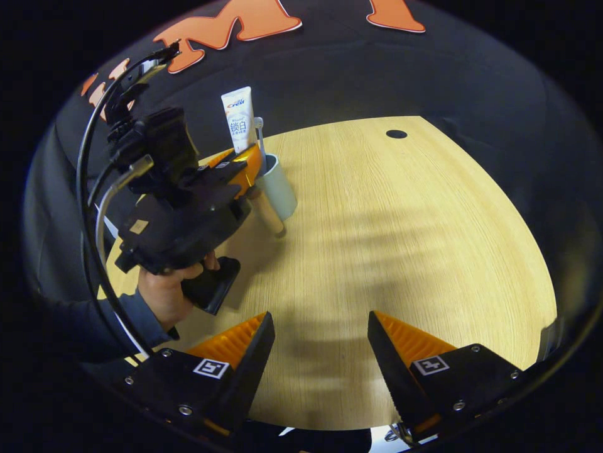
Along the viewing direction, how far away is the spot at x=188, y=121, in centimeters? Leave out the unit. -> 45.7
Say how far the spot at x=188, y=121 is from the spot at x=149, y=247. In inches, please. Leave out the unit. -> 22.3
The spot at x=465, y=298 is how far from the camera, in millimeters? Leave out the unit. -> 164
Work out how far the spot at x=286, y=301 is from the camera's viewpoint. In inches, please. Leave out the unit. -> 9.2
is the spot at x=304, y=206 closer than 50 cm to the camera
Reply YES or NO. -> YES
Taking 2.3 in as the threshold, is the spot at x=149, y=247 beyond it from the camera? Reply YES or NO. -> YES
